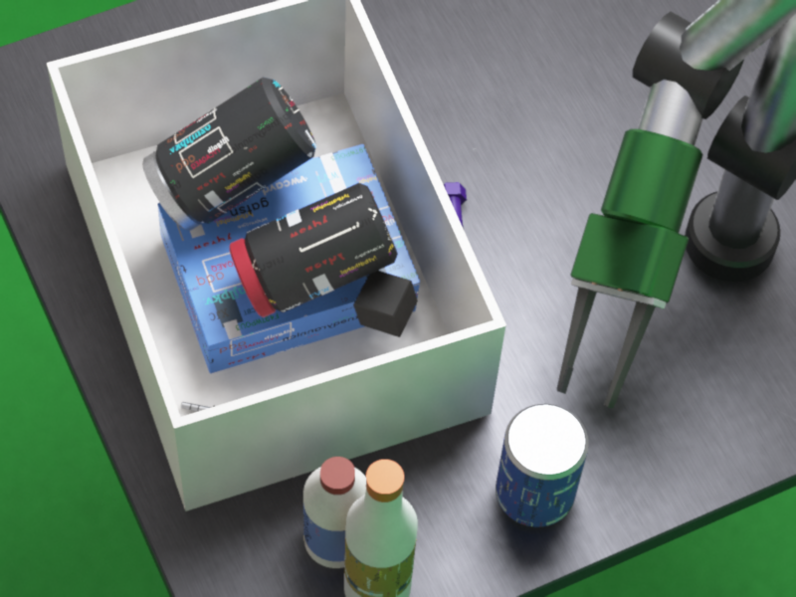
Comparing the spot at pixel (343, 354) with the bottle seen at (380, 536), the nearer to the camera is the bottle seen at (380, 536).
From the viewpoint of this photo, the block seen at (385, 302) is 1.83 meters away.
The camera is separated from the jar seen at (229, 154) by 1.82 meters.
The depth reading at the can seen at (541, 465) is 1.75 meters.
